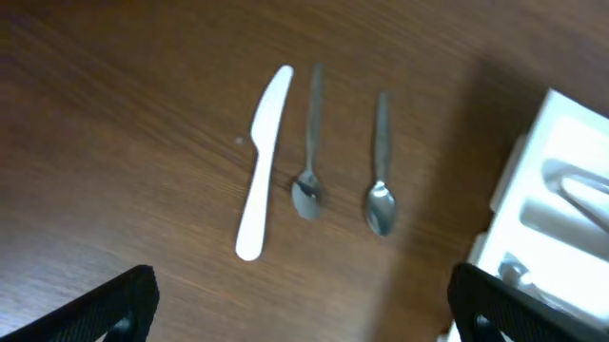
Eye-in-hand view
Give the depth of the spot at x=352, y=14 relative to the camera. I need it in metres. Reply in plain English.
The depth is 0.287 m.

I wonder if the spot at x=168, y=50 is further away from the camera than the spot at x=461, y=283. (Y/N)
Y

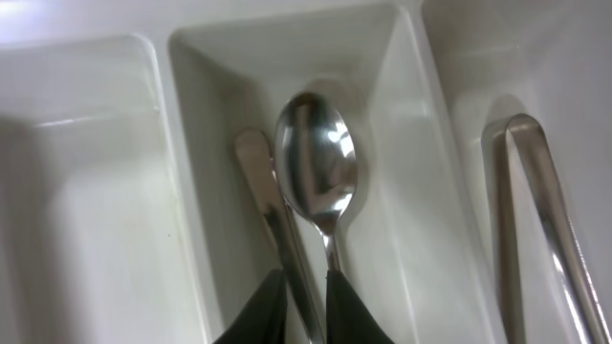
Give the depth of the spot at x=114, y=226 relative to the camera. I need it in metres. Reply in plain English.
The depth is 0.147 m.

I wonder if the spot at x=389, y=26 is further away from the camera than the spot at x=42, y=53. (Y/N)
Y

